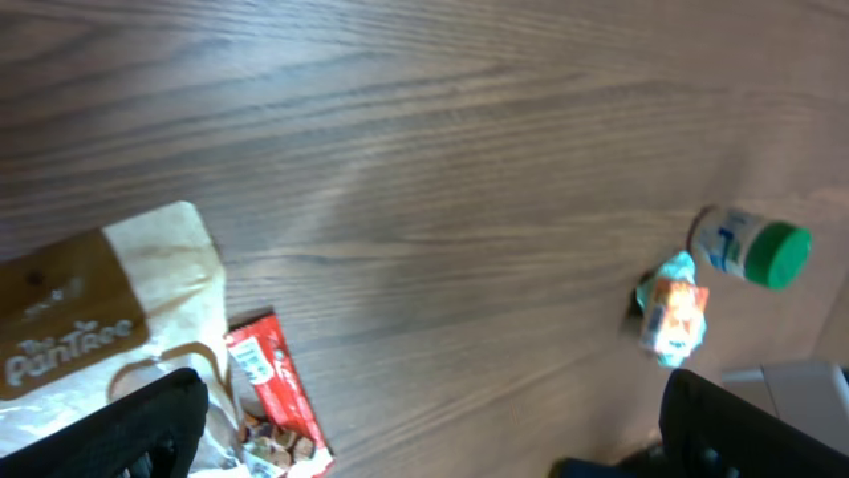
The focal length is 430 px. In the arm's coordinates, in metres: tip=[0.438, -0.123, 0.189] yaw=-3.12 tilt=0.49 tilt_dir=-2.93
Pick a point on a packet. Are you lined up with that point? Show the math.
Packet: at (287, 452)
Spot straight below the gripper: (274, 189)
Error right in the image: about -0.015 m (measured in the arm's xy plane; from this camera angle, the point appears right of the landing spot)
Error up in the image: about -0.178 m
Image right, in the arm's axes = (cos(yaw), sin(yaw)) = (cos(-3.12), sin(-3.12)) = (-1.000, -0.022)
Image up, in the arm's axes = (-sin(yaw), cos(yaw)) = (0.022, -1.000)
Move = error right * image right + error up * image up = -0.015 * (-1.000, -0.022) + (-0.178) * (0.022, -1.000) = (0.011, 0.178) m
New position = tip + move = (0.438, -0.123) + (0.011, 0.178) = (0.449, 0.055) m
Distance to move = sqrt(0.011^2 + 0.178^2) = 0.178 m
Lined up (within 0.02 m)? 0.178 >= 0.02, so no
